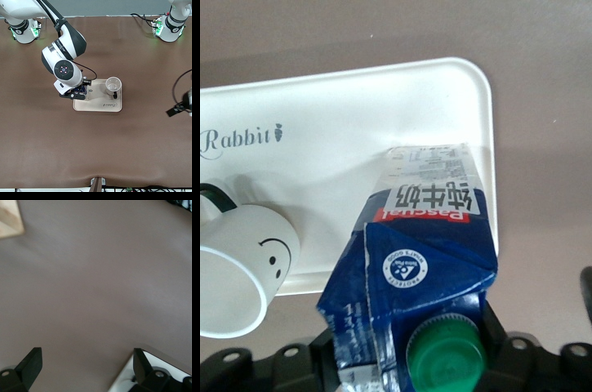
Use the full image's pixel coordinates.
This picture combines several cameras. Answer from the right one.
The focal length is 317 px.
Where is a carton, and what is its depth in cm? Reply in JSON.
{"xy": [417, 261], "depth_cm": 13.2}
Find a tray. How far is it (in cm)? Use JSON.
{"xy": [340, 115], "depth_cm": 27.9}
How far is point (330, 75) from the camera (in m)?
0.27
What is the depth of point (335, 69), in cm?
27.0
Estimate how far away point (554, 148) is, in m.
0.30
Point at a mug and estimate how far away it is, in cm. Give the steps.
Pixel: (228, 273)
Opposite edges: (238, 206), (238, 336)
Span in pixels = 336 - 206 = 130 px
True span ≈ 11.5 cm
Distance = focal length * true span / span in pixels = 317 * 11.5 / 130 = 28.0 cm
